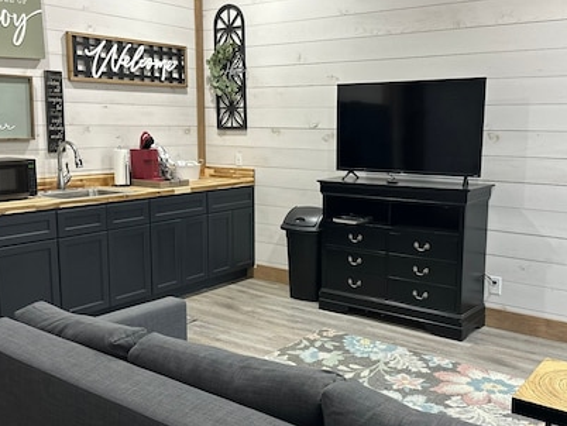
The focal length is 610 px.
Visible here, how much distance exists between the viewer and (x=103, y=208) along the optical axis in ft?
14.3

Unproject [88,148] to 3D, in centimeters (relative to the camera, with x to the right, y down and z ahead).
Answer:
(-156, -51, 494)

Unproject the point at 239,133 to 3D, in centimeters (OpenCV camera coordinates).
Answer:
(-41, -74, 567)

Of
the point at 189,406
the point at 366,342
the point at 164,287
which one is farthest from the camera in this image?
the point at 164,287

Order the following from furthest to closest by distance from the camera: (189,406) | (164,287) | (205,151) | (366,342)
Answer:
(205,151)
(164,287)
(366,342)
(189,406)

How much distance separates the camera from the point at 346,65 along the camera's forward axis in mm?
4903

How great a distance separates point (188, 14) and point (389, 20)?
1994 millimetres

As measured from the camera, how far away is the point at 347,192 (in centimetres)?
455

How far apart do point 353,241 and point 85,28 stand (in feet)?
8.73

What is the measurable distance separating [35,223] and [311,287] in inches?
84.3

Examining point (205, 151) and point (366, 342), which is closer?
point (366, 342)

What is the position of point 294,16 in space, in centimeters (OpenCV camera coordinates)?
(9, -165, 516)

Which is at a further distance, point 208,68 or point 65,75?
point 208,68

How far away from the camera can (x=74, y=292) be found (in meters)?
4.27

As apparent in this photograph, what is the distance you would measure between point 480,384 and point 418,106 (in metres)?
1.93

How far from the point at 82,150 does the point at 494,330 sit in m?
3.41

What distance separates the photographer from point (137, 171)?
16.7ft

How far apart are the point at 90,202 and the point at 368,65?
7.62ft

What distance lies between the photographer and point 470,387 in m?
3.35

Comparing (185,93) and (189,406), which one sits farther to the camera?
(185,93)

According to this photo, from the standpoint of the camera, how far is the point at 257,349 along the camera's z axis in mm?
3943

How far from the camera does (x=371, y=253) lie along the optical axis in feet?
14.7

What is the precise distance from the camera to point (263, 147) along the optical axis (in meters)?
5.51
